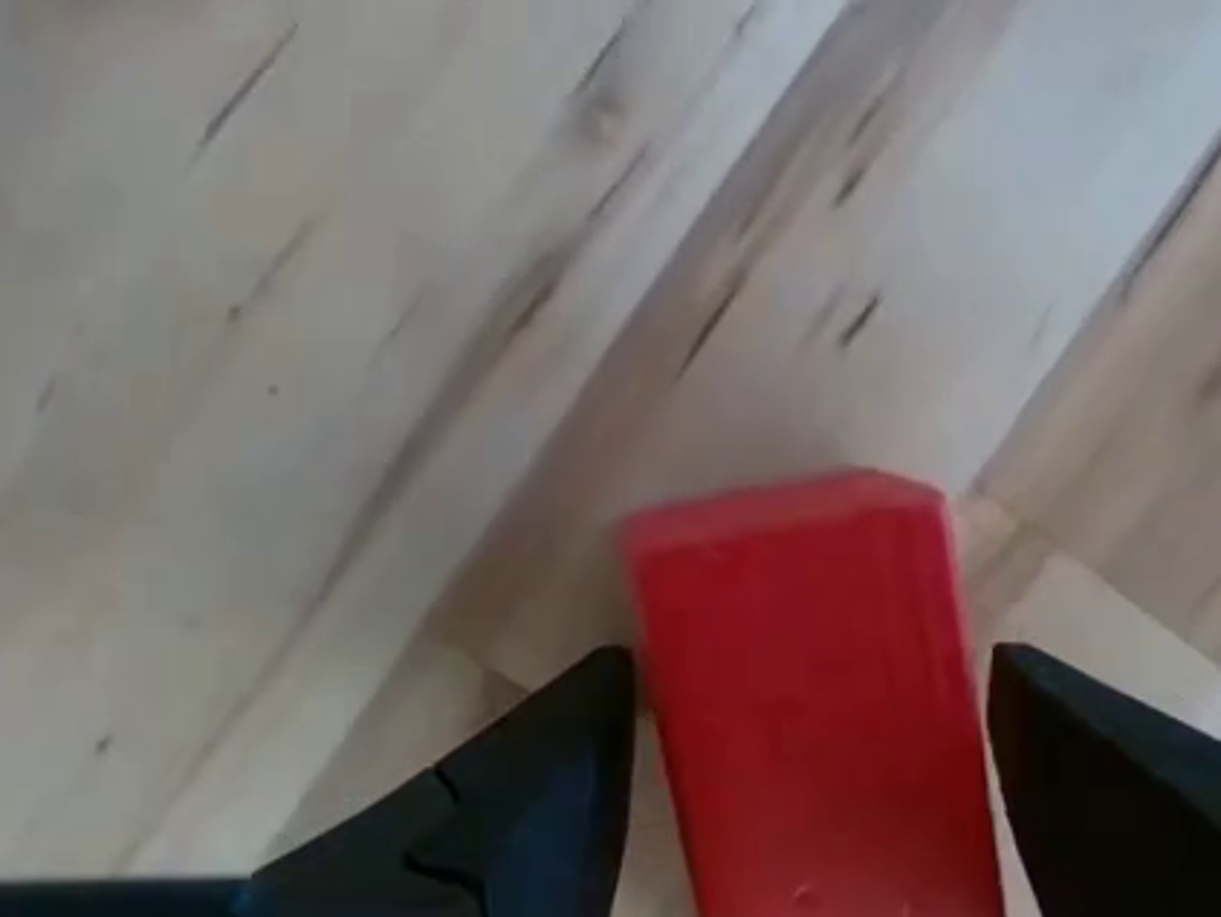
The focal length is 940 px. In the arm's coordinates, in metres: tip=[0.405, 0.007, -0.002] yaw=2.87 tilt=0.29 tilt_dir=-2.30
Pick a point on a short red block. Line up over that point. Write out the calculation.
Short red block: pixel (797, 626)
Spot straight below the gripper: (825, 682)
Gap right in the image ≈ -0.009 m
Gap up in the image ≈ 0.012 m
Image right, in the arm's axes = (cos(yaw), sin(yaw)) = (cos(2.87), sin(2.87)) = (-0.963, 0.268)
Image up, in the arm's axes = (-sin(yaw), cos(yaw)) = (-0.268, -0.963)
Move = gap right · image right + gap up · image up = -0.009 · (-0.963, 0.268) + 0.012 · (-0.268, -0.963) = (0.005, -0.014) m
Goal = tip + move = (0.405, 0.007) + (0.005, -0.014) = (0.410, -0.007) m
Length of the move = √(0.005² + (-0.014)²) = 0.015 m
Lined up before the move (within 0.02 m)? 0.015 < 0.02, so yes
